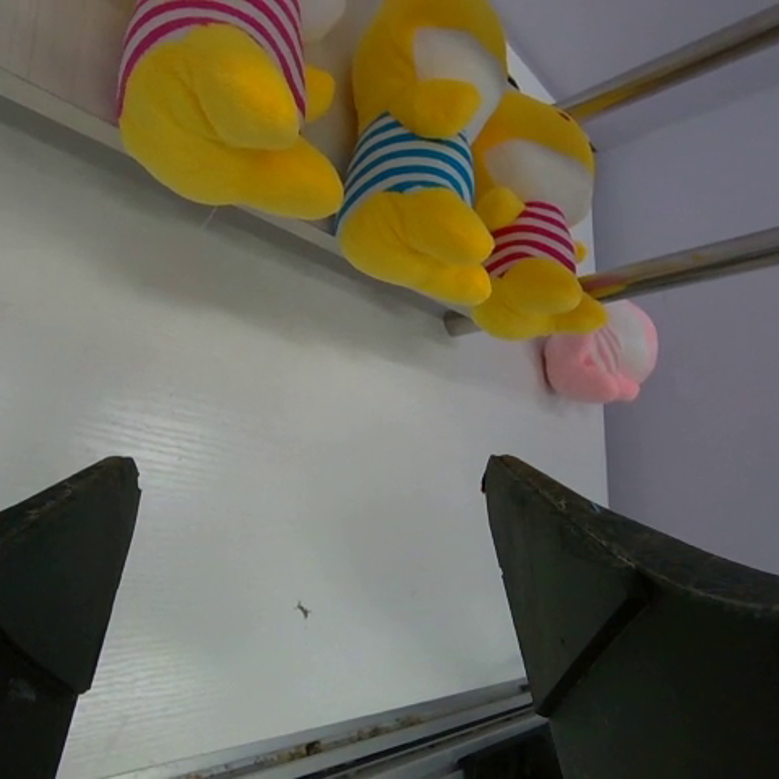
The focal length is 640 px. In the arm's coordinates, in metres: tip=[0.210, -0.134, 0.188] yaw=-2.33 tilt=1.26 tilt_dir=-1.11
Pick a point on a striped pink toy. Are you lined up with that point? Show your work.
Striped pink toy: pixel (271, 23)
Going straight down, the gripper lands at: (9, 500)
Offset right in the picture ~ 0.029 m
Offset up in the picture ~ 0.176 m
Picture right, in the arm's axes = (cos(yaw), sin(yaw)) = (cos(-2.33), sin(-2.33)) = (-0.688, -0.725)
Picture up, in the arm's axes = (-sin(yaw), cos(yaw)) = (0.725, -0.688)
Move = offset right * picture right + offset up * picture up = 0.029 * (-0.688, -0.725) + 0.176 * (0.725, -0.688) = (0.108, -0.142) m
Target = tip + move = (0.210, -0.134) + (0.108, -0.142) = (0.318, -0.276) m
Distance to move = sqrt(0.108**2 + (-0.142)**2) = 0.178 m
Lined up (within 0.02 m)? 0.178 >= 0.02, so no
